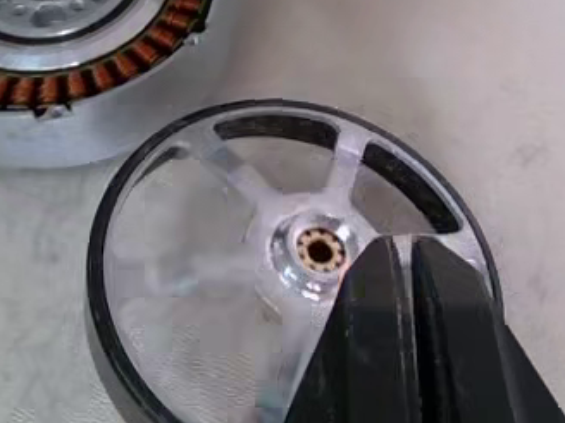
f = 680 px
which of pixel [114, 238] and the spoked rotor seen at [269, 281] does the camera see from farther away
Pixel [114, 238]

which of pixel [441, 31] and pixel [195, 318] does the camera see from farther away
Pixel [441, 31]

which of pixel [447, 47] and pixel [133, 398] does the camera see from farther away
Pixel [447, 47]

which of pixel [352, 47] and pixel [259, 176] does the camera see from farther away
Pixel [352, 47]

How long would a straight line from pixel [133, 398] to the spoked rotor seen at [269, 281] be? (Unit: cm) A rough figure will do.
Around 4 centimeters

